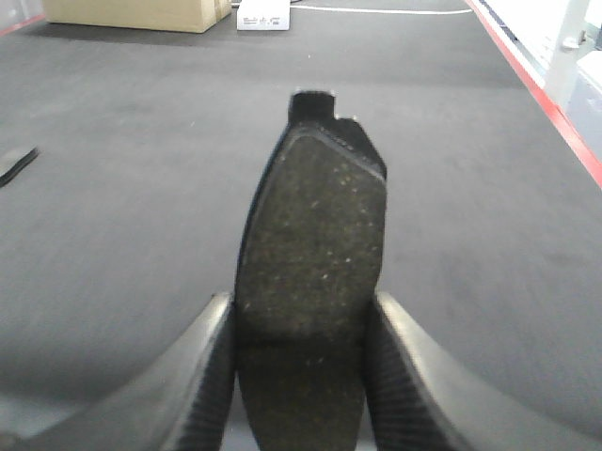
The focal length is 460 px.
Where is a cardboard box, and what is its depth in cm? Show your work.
Location: (195, 16)
Opposite edges: (46, 16), (225, 16)
Span in the image = 225 - 46 = 179 px
Physical span ≈ 47.7 cm
Depth = focal length × physical span / span in the image = 460 × 47.7 / 179 = 122.6 cm
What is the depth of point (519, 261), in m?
0.506
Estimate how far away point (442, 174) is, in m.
0.650
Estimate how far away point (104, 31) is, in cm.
122.4
